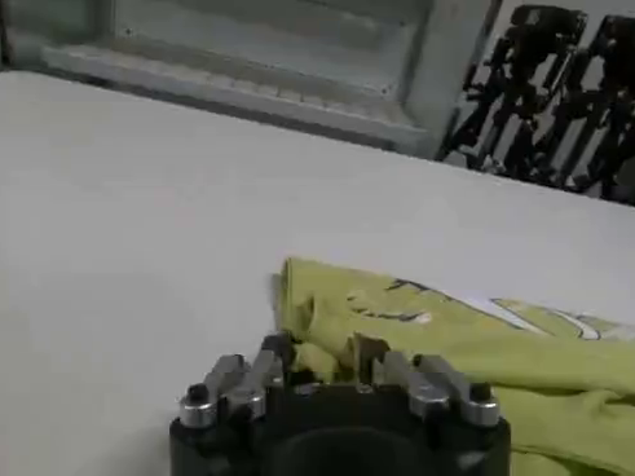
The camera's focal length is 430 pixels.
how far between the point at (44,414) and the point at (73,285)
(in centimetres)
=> 8.6
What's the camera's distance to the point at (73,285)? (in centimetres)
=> 23.4
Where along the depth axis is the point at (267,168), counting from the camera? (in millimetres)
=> 452
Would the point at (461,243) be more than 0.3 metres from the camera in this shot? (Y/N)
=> Y
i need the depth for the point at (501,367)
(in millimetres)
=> 237
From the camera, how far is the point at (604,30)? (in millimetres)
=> 1076
